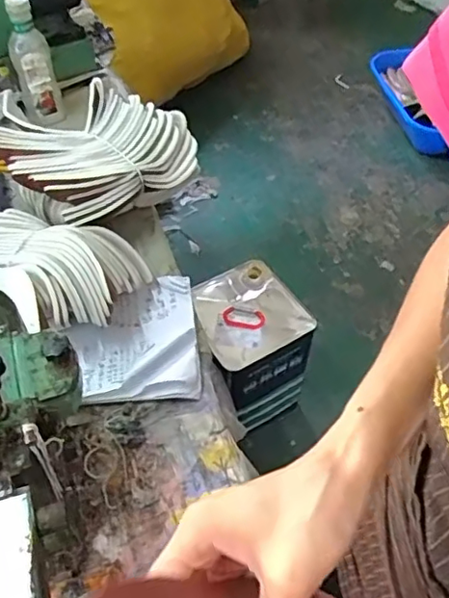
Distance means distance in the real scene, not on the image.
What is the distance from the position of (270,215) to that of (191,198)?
0.284 m

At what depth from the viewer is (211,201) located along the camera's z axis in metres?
2.048

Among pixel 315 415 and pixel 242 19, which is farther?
pixel 242 19

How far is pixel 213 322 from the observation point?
125.3 cm

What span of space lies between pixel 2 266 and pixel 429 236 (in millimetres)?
1495

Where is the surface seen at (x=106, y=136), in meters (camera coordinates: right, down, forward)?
(-0.186, -0.257, 0.890)

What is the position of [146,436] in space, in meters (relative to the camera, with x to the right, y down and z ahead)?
(-0.092, 0.163, 0.684)

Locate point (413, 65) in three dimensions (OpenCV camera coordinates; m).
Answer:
(0.110, -0.135, 0.331)

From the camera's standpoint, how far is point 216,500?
292mm

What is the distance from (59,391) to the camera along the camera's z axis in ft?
1.562

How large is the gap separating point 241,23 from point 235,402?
1976 mm

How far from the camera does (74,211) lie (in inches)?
32.97

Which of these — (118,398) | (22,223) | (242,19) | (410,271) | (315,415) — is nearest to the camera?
(118,398)

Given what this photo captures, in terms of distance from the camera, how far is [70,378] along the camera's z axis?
1.571 ft

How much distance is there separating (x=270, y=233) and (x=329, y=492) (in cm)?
169.3

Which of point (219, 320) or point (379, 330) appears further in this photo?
point (379, 330)

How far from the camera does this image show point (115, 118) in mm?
902

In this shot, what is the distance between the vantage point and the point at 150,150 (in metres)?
0.875

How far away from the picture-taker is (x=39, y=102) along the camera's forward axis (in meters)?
1.092

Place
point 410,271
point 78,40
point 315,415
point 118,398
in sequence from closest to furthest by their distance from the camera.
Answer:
point 118,398 < point 78,40 < point 315,415 < point 410,271

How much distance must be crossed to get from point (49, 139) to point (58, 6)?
1.777ft

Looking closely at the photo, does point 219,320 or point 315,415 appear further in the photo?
point 315,415

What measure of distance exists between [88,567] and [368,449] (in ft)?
1.379
